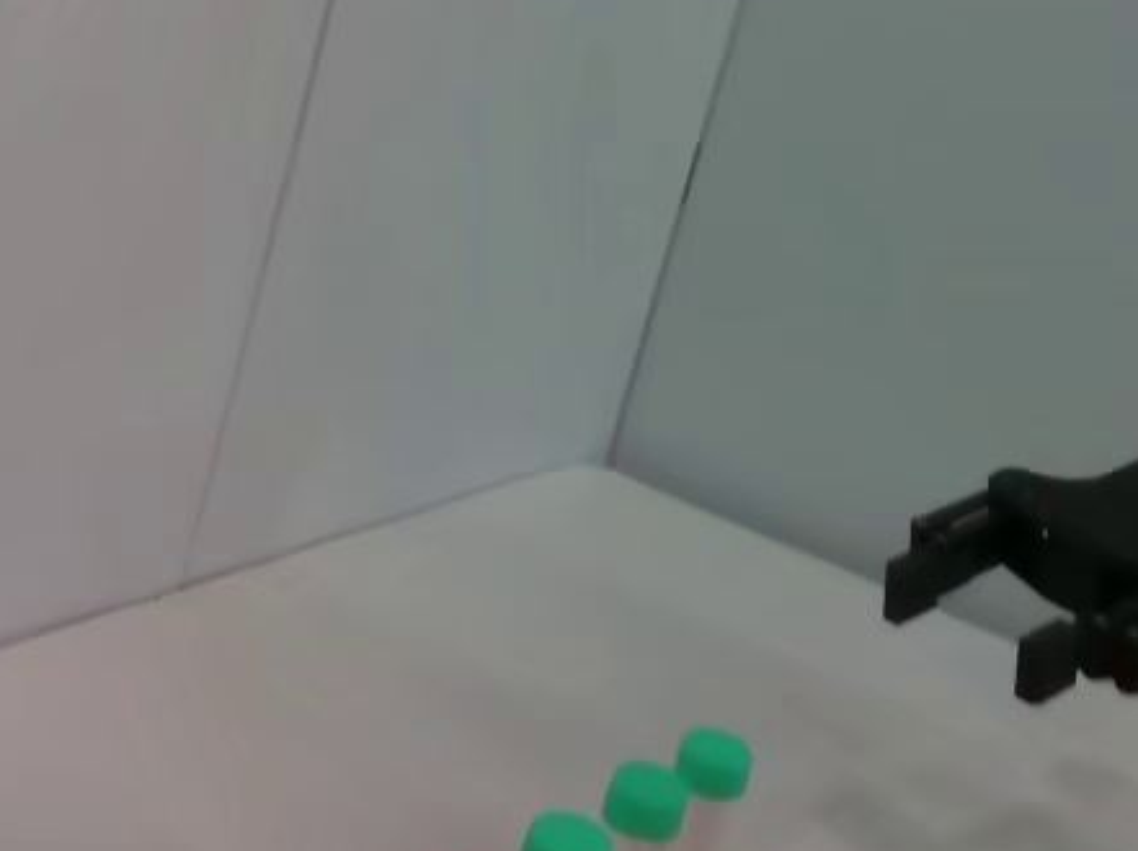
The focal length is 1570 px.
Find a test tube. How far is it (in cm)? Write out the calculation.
Position in the image: (646, 800)
Edges: (607, 822), (682, 822)
Size in the image = 682 - 607 = 75 px
True size ≈ 1.8 cm
Distance = focal length * true size / size in the image = 1570 * 1.8 / 75 = 37.7 cm
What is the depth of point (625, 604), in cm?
80.4
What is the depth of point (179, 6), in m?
0.554
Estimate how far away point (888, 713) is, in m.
0.776
